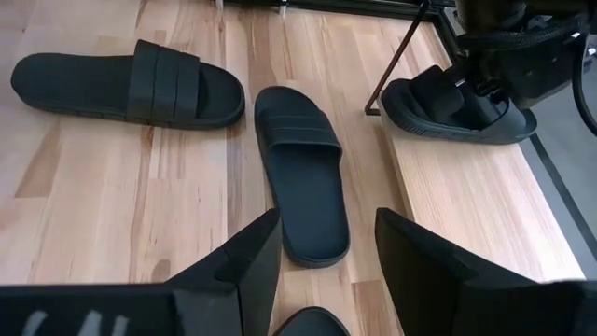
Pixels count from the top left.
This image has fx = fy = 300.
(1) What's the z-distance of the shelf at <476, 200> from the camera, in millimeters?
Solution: 367 mm
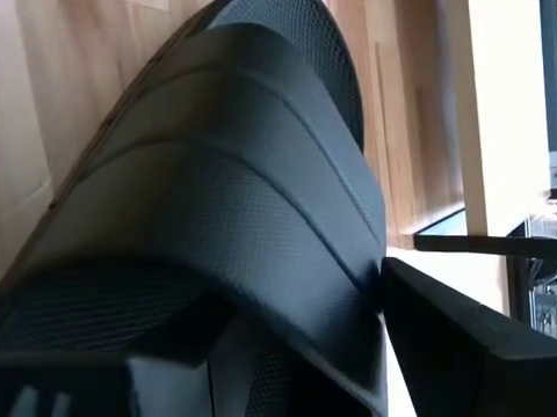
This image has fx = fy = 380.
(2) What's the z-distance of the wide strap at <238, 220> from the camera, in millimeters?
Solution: 68 mm
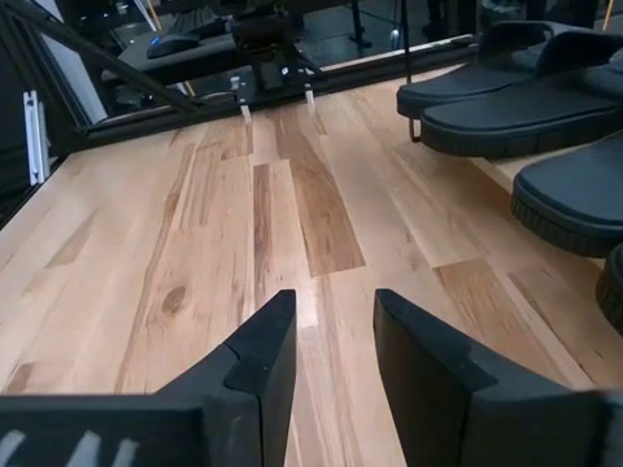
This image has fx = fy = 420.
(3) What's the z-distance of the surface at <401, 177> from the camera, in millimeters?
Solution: 426 mm
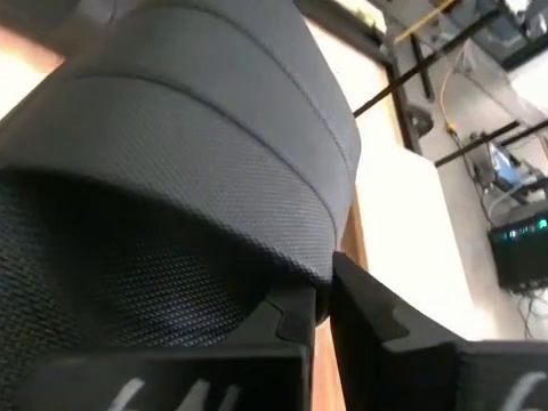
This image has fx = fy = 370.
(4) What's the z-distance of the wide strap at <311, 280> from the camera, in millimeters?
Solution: 84 mm
